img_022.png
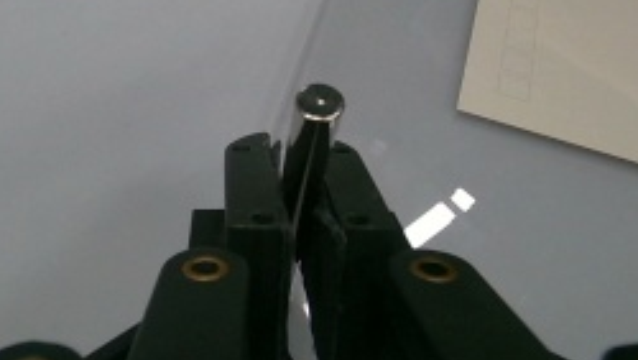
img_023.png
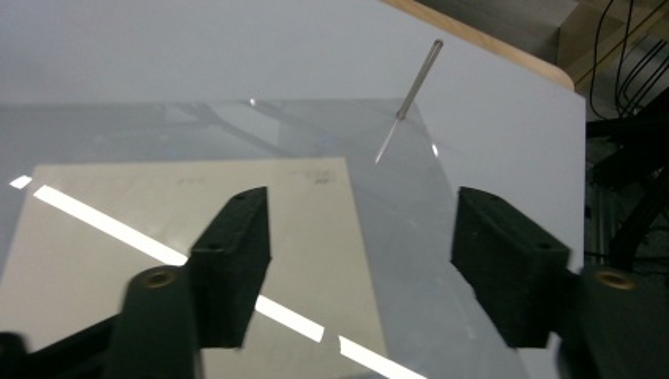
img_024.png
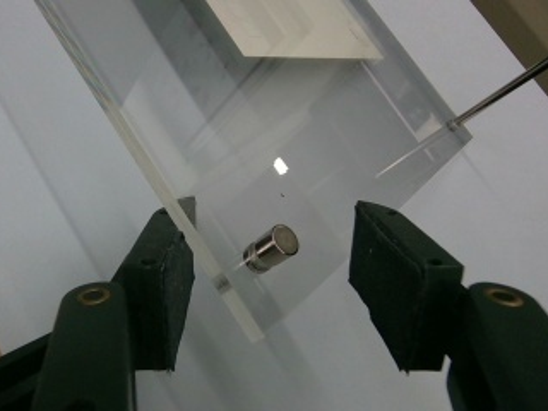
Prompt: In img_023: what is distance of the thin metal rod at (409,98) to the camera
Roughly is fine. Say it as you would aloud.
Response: twenty-five centimetres

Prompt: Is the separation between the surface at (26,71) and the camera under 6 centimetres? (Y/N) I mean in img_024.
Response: N

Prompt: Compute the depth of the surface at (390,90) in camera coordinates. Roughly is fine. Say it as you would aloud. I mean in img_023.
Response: twenty-nine centimetres

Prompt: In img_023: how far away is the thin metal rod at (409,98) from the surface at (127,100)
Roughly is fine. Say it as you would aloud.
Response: twenty centimetres

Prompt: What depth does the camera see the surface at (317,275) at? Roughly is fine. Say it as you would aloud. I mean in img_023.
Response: nineteen centimetres

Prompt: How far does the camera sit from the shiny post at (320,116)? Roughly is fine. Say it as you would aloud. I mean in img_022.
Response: eight centimetres

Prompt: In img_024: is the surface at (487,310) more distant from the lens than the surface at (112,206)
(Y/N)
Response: N

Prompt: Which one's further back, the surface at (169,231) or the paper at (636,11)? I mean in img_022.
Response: the paper at (636,11)

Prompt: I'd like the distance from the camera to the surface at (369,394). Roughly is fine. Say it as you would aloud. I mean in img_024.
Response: sixteen centimetres

